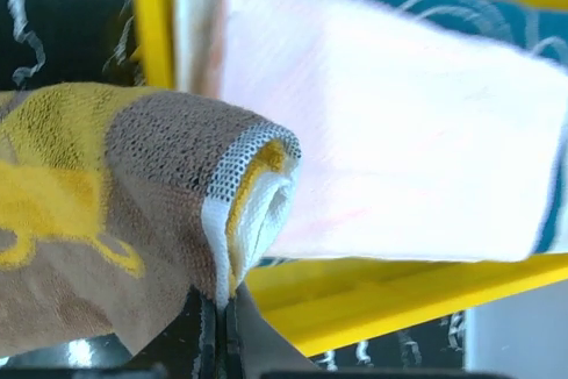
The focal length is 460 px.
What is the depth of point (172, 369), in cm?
7.9
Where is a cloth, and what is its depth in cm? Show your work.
Pixel: (48, 216)
Opposite edges: (54, 86), (85, 336)
Apparent size = √((85 − 54)² + (336 − 86)²) = 252 px
Physical size ≈ 10.2 cm
Depth = focal length × physical size / apparent size = 460 × 10.2 / 252 = 18.6 cm
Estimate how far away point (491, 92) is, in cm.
27.9
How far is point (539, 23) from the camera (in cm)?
31.1
